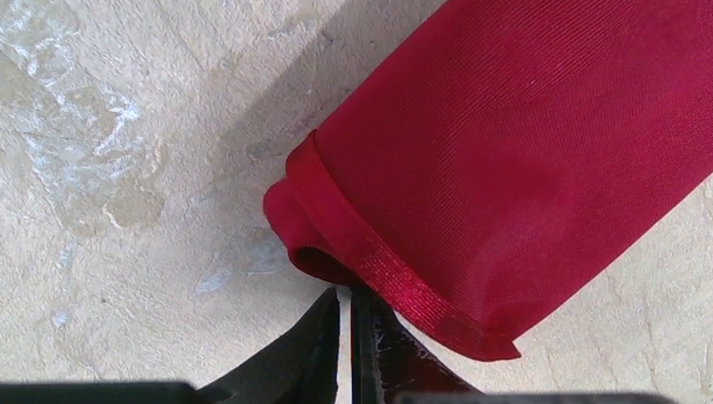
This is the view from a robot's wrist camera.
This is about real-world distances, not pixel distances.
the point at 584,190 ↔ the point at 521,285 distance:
3.0 cm
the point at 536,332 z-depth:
17.5 cm
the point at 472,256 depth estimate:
10.5 cm
